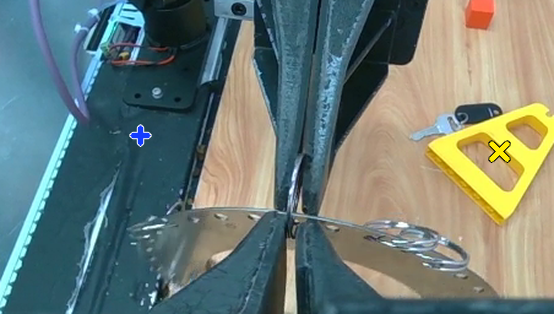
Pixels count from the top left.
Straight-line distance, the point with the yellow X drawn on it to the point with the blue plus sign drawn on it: 341 mm.
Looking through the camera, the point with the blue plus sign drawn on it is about 513 mm away.
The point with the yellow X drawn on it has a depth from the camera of 481 mm.
